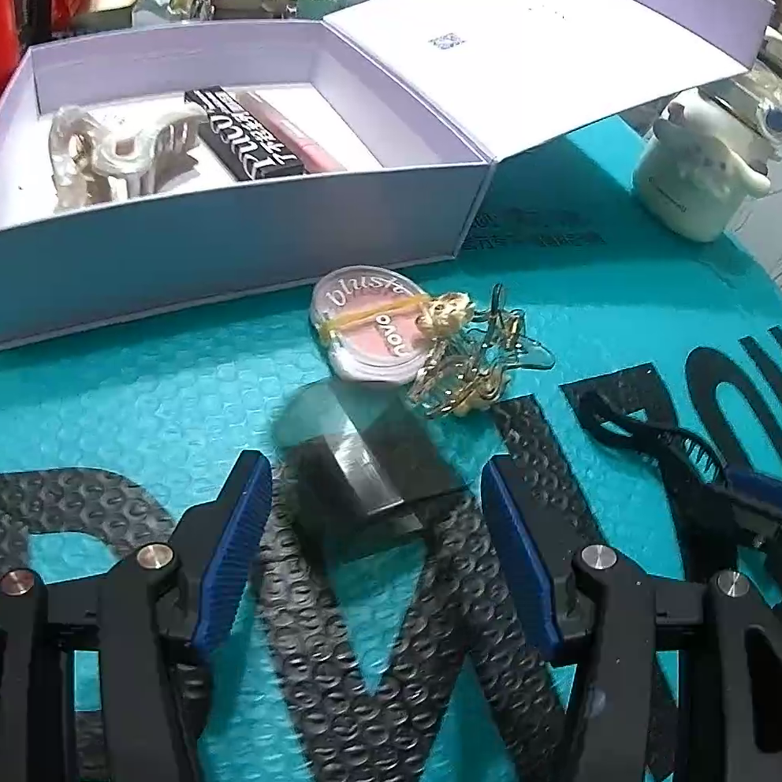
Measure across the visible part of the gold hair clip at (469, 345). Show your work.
Actual size ≈ 4.8 cm
Opposite edges: (411, 383), (523, 312)
Apparent size = √((523 − 411)² + (383 − 312)²) = 133 px
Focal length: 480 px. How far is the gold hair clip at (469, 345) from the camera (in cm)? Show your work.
Depth = focal length × actual size / apparent size = 480 × 4.8 / 133 = 17.3 cm
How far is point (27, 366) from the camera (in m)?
0.15
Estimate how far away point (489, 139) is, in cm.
20.7
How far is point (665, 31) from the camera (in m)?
0.24
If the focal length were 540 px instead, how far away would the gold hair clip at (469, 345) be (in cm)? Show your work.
Depth = focal length × actual size / apparent size = 540 × 4.8 / 133 = 19.5 cm
